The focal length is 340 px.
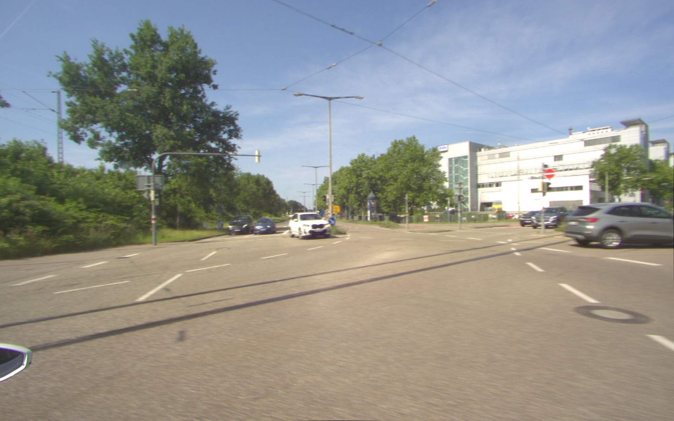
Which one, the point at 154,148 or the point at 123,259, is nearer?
the point at 123,259

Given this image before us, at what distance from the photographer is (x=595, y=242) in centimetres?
1301

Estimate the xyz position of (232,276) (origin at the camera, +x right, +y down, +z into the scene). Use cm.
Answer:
(-261, 141, 854)

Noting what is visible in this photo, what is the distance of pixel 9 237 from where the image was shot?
14.7 m

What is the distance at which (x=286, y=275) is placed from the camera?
846 cm

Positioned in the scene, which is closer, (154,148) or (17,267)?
(17,267)

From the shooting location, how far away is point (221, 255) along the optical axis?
43.6 ft

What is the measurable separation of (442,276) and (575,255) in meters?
6.37

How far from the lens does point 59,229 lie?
16.9 metres

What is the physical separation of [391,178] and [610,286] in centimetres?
6001

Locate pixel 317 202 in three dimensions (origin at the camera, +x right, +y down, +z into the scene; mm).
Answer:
(-3600, -2467, 61743)

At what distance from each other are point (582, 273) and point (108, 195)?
3011cm

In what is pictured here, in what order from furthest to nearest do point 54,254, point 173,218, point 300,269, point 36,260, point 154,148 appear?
point 173,218 → point 154,148 → point 54,254 → point 36,260 → point 300,269

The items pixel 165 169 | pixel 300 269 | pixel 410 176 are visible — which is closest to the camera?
pixel 300 269

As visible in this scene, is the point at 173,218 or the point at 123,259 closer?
the point at 123,259

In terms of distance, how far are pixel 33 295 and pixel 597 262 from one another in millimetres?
13755

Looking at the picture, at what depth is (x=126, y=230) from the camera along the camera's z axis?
22.4 metres

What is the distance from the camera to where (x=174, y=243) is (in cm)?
2181

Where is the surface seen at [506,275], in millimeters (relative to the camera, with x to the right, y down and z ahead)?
(3907, 1306, 7966)

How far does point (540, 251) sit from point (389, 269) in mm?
6900

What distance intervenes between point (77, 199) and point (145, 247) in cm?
794

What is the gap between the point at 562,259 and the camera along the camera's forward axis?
34.2 feet

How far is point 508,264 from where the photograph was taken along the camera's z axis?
967 centimetres
